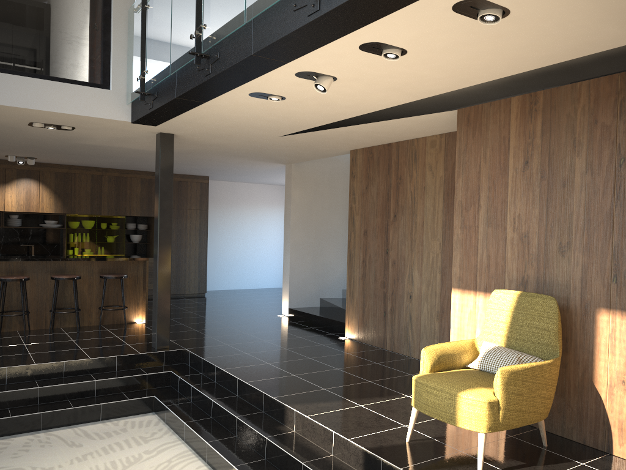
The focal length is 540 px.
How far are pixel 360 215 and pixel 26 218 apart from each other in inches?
288

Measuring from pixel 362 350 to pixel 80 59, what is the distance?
69.2 ft

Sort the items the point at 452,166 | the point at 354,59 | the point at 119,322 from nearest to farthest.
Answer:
1. the point at 354,59
2. the point at 452,166
3. the point at 119,322

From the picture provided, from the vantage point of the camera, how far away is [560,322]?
12.9 ft

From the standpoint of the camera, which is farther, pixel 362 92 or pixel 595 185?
pixel 362 92

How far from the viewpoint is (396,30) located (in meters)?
3.13

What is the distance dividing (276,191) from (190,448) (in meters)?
9.68

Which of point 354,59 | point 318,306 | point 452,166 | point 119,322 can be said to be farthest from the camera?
point 318,306

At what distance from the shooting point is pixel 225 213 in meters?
13.4

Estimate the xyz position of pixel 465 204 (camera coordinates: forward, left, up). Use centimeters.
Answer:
(496, -140, 35)

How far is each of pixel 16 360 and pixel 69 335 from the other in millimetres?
1408

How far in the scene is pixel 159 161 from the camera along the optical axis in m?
6.72

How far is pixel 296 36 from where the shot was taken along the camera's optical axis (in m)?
3.22

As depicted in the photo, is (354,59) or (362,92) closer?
(354,59)

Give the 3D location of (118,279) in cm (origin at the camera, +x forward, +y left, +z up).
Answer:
(842, 303, -58)

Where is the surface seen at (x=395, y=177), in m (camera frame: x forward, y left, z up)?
(6.96, -1.06, 0.83)

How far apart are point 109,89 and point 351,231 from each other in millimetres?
3634

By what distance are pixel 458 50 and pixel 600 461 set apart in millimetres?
2922

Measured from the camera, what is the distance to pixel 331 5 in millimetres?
2828

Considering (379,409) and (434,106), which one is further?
(434,106)

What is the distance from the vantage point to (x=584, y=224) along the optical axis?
4.02 metres

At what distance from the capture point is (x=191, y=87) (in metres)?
4.51

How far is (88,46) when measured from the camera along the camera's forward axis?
21221mm
